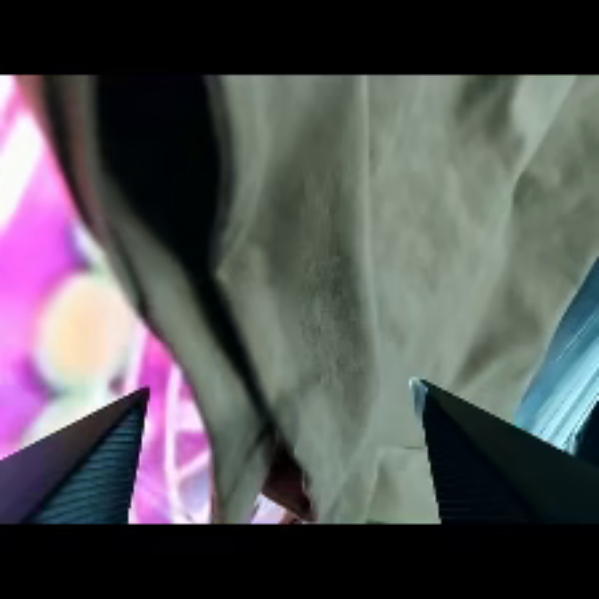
- farthest of point <568, 373> and point <81, 340>: point <568, 373>
- depth of point <60, 204>: 0.189 m
- closer to viewer point <156, 378> vs point <57, 255>: point <57, 255>
- point <60, 373> camera depth: 0.202 m
- point <17, 209> distance from viewpoint: 0.182 m
